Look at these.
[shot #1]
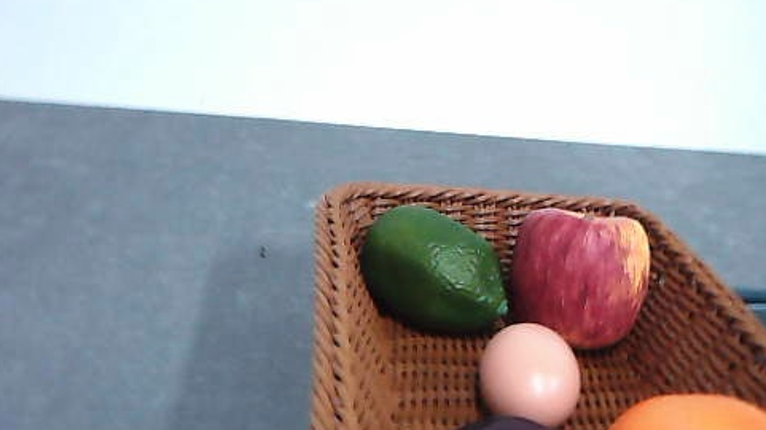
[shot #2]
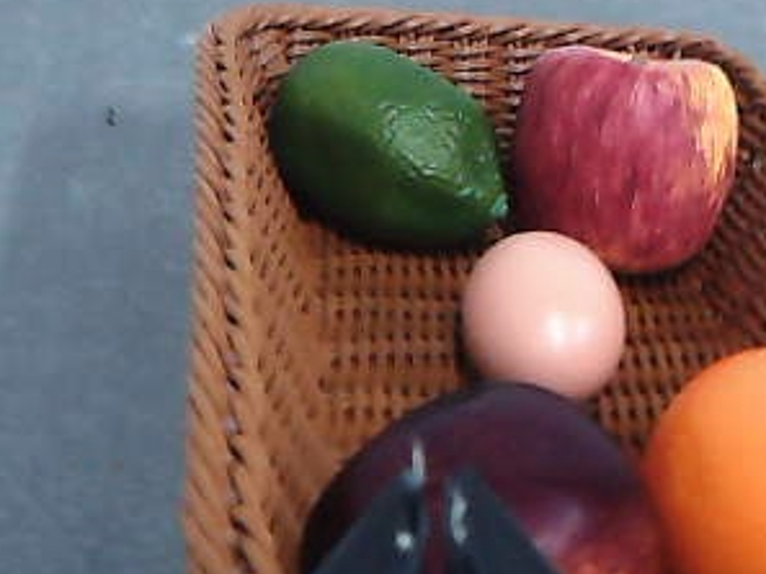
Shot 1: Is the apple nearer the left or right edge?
Right

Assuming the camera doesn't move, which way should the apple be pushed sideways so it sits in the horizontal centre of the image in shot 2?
Left

